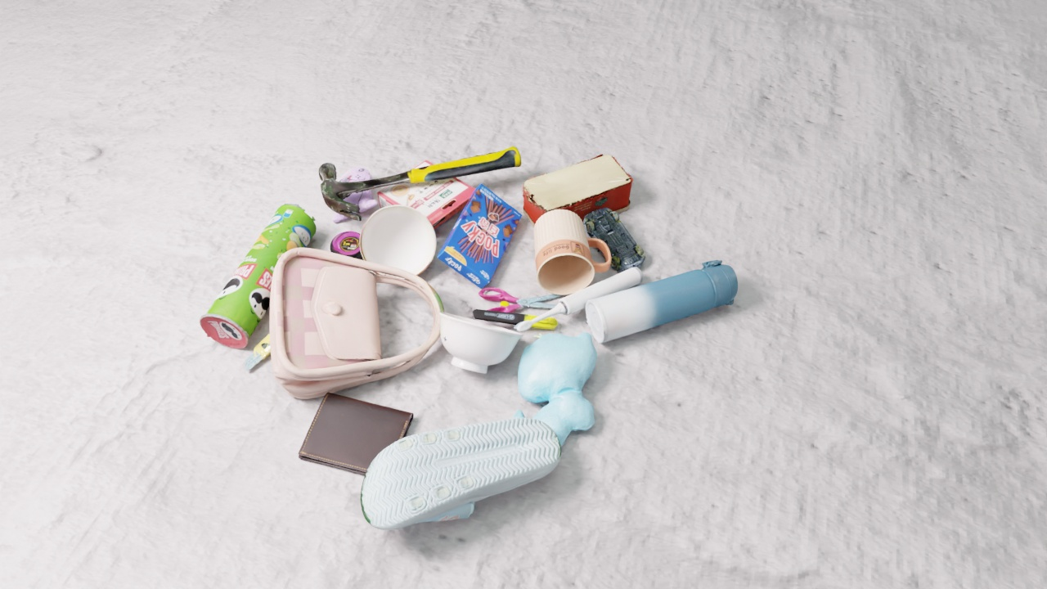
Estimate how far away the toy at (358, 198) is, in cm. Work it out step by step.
Opposite edges: (349, 170), (349, 219)
Actual size across the view ≈ 8.1 cm
Size in the image = 219 - 170 = 49 px
Focal length ≈ 750 px
Distance from the camera = focal length × actual size / size in the image = 750 × 8.1 / 49 = 124.0 cm
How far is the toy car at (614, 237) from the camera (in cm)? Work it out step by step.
Opposite edges: (593, 210), (633, 267)
Actual size across the view ≈ 10.8 cm
Size in the image = √((633 - 593)² + (267 - 210)²) = 70 px
Distance from the camera = focal length × actual size / size in the image = 750 × 10.8 / 70 = 115.7 cm
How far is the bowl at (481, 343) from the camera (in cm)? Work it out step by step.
Opposite edges: (440, 319), (521, 337)
Actual size across the view ≈ 11.2 cm
Size in the image = √((521 - 440)² + (337 - 319)²) = 83 px
Distance from the camera = focal length × actual size / size in the image = 750 × 11.2 / 83 = 101.2 cm
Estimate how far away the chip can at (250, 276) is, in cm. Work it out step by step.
Opposite edges: (306, 213), (216, 341)
Actual size across the view ≈ 23.2 cm
Size in the image = √((306 - 216)² + (341 - 213)²) = 156 px
Distance from the camera = focal length × actual size / size in the image = 750 × 23.2 / 156 = 111.5 cm
